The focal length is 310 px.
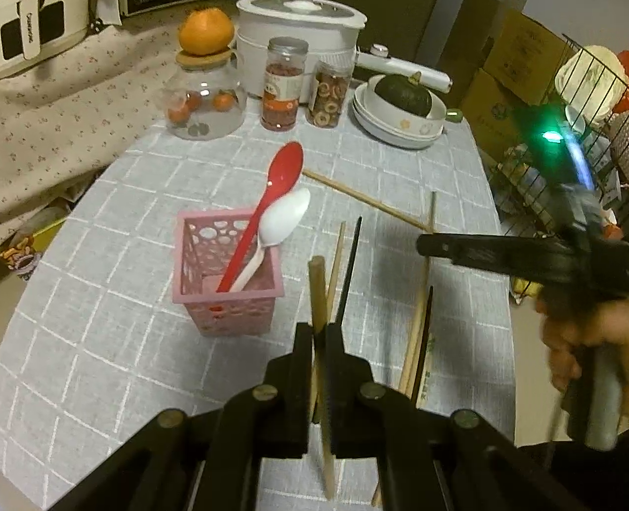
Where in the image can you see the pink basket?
(227, 291)

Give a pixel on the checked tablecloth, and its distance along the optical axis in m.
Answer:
(133,341), 0.252 m

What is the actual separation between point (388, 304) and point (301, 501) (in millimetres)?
224

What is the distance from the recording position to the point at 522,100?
804mm

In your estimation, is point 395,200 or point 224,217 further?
point 395,200

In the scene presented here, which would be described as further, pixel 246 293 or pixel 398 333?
pixel 398 333

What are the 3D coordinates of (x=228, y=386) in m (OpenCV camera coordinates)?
(-0.079, 0.119, 0.251)

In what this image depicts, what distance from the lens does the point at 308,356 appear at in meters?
0.10

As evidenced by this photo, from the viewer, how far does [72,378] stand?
21.3 cm

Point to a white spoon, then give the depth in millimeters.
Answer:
(277, 227), 211 millimeters

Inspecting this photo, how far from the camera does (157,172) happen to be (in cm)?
37.1

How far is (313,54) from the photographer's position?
0.41 m

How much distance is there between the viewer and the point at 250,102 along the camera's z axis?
0.50 meters

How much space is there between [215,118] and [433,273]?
37.7cm

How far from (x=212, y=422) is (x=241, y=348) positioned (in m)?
0.21

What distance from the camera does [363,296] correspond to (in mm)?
325

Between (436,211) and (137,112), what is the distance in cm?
60.8

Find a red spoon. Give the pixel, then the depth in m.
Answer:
[286, 169], 0.219 m

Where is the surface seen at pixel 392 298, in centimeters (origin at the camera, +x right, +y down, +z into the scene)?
(8.7, 4.8, 33.0)

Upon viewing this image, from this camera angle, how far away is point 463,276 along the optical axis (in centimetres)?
36.6

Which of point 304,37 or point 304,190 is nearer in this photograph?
point 304,190
